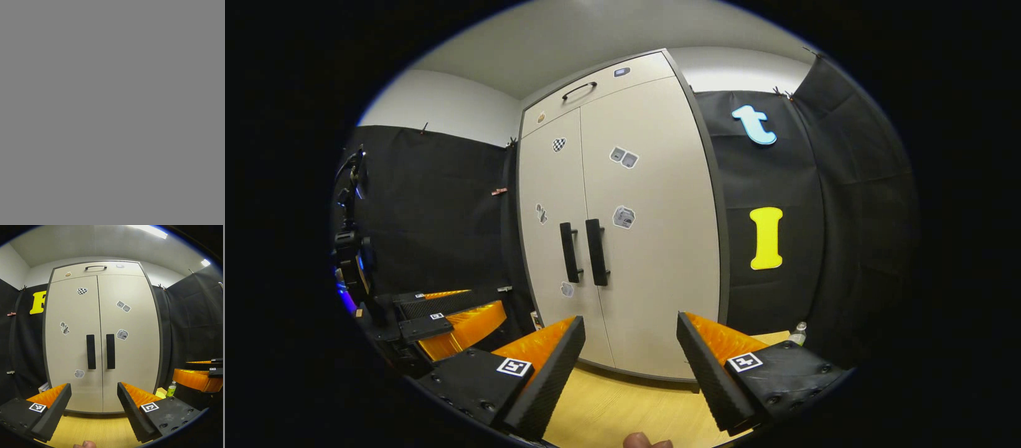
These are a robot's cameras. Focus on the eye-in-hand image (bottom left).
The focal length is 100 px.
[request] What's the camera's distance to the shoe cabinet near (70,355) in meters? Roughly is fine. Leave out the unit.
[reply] 0.38
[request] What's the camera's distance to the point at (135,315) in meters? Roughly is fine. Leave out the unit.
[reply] 0.41
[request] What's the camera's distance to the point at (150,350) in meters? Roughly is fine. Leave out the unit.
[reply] 0.40
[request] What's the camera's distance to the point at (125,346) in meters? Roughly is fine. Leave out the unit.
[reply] 0.40
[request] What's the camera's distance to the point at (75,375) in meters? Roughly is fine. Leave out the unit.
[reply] 0.37
